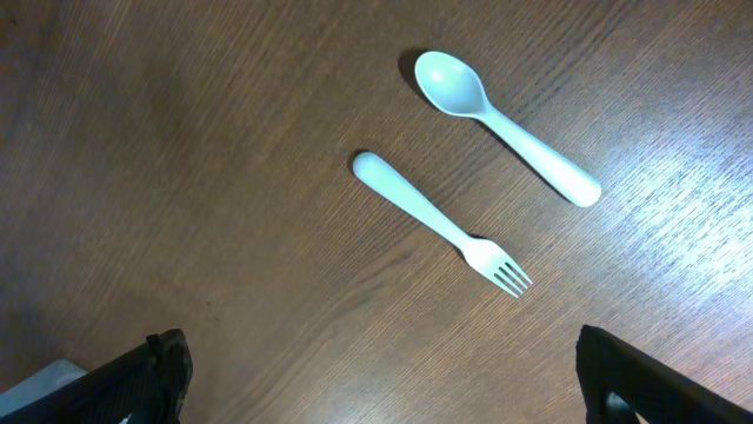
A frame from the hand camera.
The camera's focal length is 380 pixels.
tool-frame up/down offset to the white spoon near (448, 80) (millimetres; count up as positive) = 44
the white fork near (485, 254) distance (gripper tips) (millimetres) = 215
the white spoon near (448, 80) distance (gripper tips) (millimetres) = 210
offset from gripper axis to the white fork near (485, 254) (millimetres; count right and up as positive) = [85, -81]
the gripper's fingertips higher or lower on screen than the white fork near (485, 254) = lower
